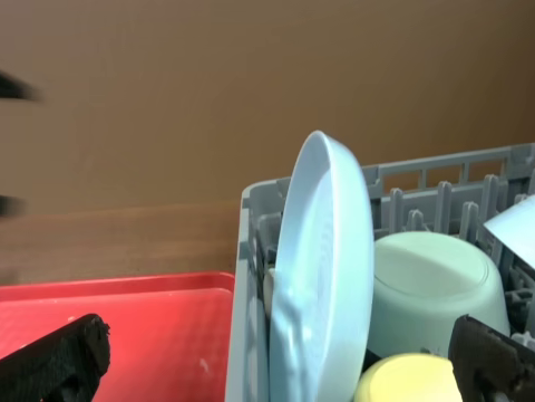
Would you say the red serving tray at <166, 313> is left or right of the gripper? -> left
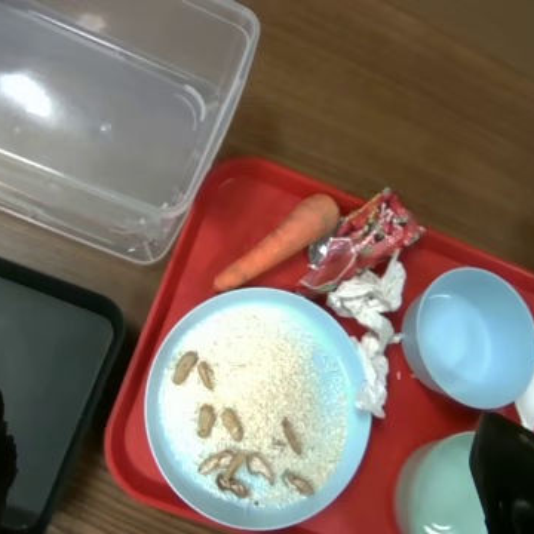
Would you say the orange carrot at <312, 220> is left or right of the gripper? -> right
